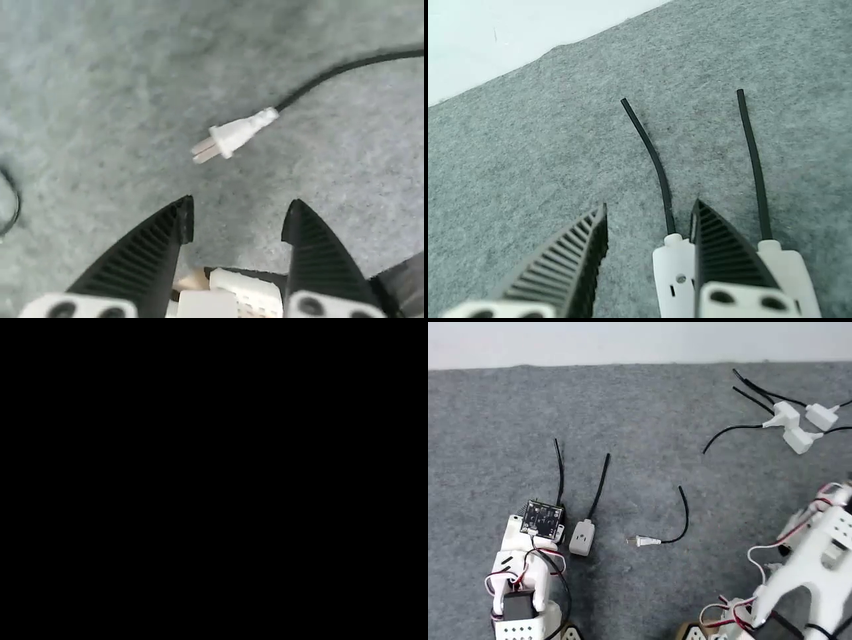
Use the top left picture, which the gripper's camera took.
(1) Along the viewing direction, how far away is the white two-prong plug at <232, 136>? Answer in a sentence.
Solution: In this image, the depth of the white two-prong plug at <232, 136> is roughly 7.0 in.
(2) What is the depth value of the spot at <337, 29>? Answer in a sentence.
Solution: The camera sees the spot at <337, 29> at a depth of 6.4 in.
(3) Determine the distance from the white two-prong plug at <232, 136> to the spot at <143, 184>. Answer in a sentence.
Solution: Measured point to point, the white two-prong plug at <232, 136> and the spot at <143, 184> are 2.8 in apart.
(4) Could you check which is nearer to the camera, the spot at <172, 209> or the spot at <195, 276>? Answer in a sentence.
Solution: Of the two, the spot at <172, 209> and the spot at <195, 276>, the one nearest the camera is the spot at <172, 209>.
(5) How far does the spot at <263, 195> lie from the point of view of this shot? Answer in a sentence.
Solution: The spot at <263, 195> appears at a camera distance of 8.0 in.
